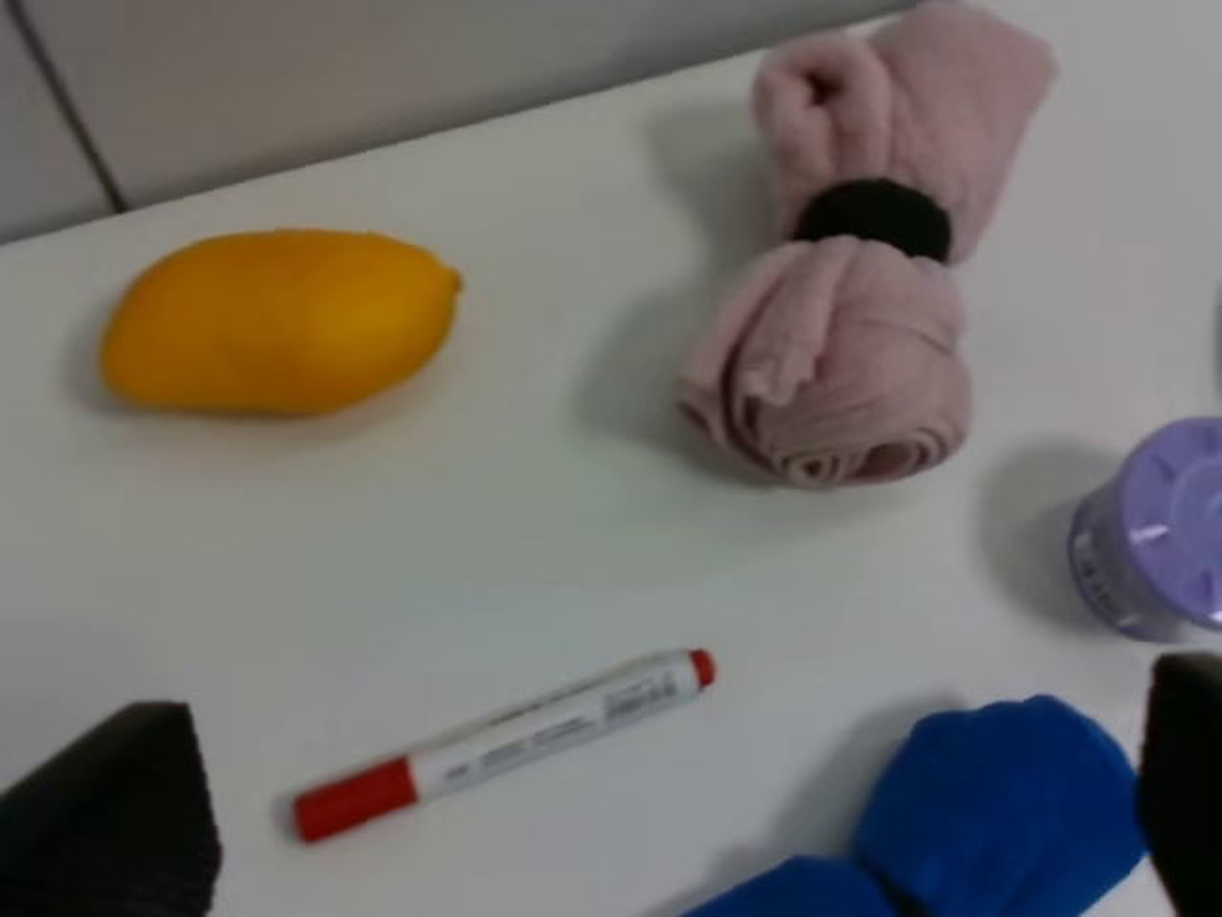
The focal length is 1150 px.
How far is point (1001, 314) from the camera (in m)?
0.448
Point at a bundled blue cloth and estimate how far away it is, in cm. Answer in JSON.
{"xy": [993, 812], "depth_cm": 33.4}
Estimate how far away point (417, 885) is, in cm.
33.6
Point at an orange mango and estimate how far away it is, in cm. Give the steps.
Pixel: (277, 318)
Edges: (107, 322), (451, 322)
Span in pixels = 451 - 107 = 344 px
Actual span ~ 10.6 cm
Depth = focal length * actual span / span in pixels = 1150 * 10.6 / 344 = 35.4 cm
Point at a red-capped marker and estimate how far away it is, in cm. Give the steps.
Pixel: (506, 742)
Edges: (290, 824), (713, 662)
Span in pixels = sqrt((713 - 290)**2 + (824 - 662)**2) = 453 px
Actual span ~ 13.3 cm
Depth = focal length * actual span / span in pixels = 1150 * 13.3 / 453 = 33.8 cm
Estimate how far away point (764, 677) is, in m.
0.376
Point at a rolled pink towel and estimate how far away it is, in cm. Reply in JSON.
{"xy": [860, 325], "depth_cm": 35.2}
